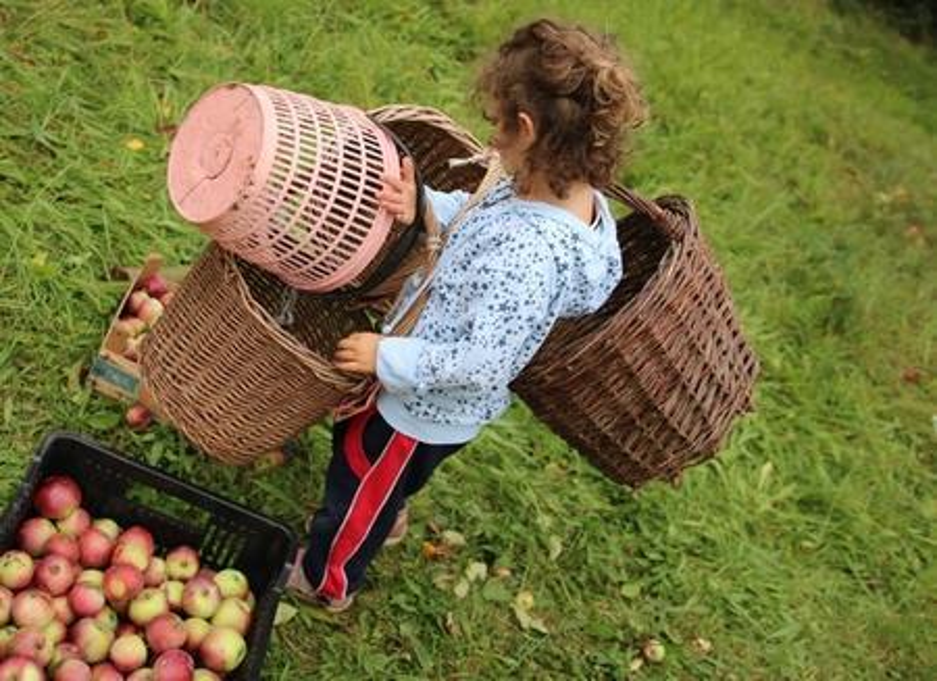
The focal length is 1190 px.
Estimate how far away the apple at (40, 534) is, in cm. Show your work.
Endpoints: (48, 518), (26, 552)
True size ≈ 7.7 cm
Apparent size = √((48 − 26)² + (552 − 518)²) = 40 px
Depth = focal length × true size / apparent size = 1190 × 7.7 / 40 = 229.1 cm
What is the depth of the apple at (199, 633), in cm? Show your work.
Endpoints: (195, 617), (195, 650)
True size ≈ 6.3 cm
Apparent size = 650 − 617 = 33 px
Depth = focal length × true size / apparent size = 1190 × 6.3 / 33 = 227.2 cm
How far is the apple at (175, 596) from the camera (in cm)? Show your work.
Endpoints: (173, 579), (173, 609)
True size ≈ 5.9 cm
Apparent size = 609 − 579 = 30 px
Depth = focal length × true size / apparent size = 1190 × 5.9 / 30 = 234.0 cm
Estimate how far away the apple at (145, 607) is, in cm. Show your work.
Endpoints: (128, 617), (165, 594)
True size ≈ 8.5 cm
Apparent size = √((165 − 128)² + (617 − 594)²) = 44 px
Depth = focal length × true size / apparent size = 1190 × 8.5 / 44 = 229.9 cm
